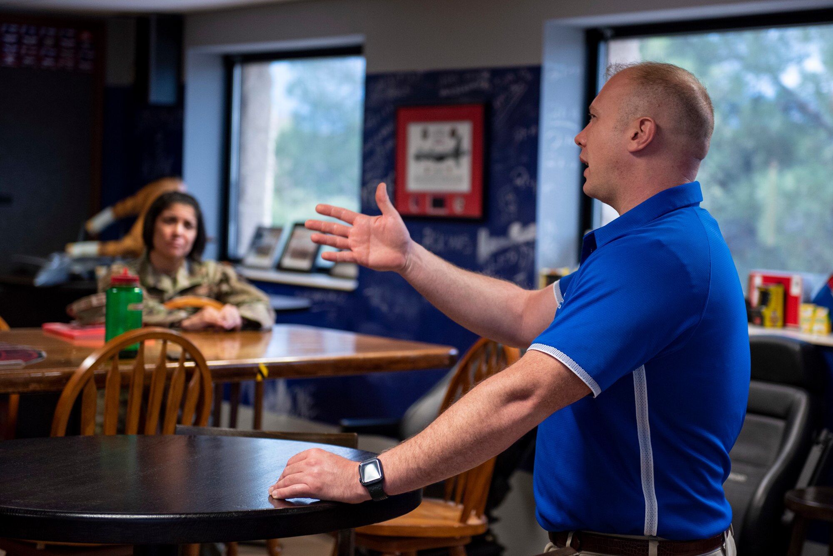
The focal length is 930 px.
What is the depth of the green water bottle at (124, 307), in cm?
266.3
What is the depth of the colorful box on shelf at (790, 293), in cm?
390.8
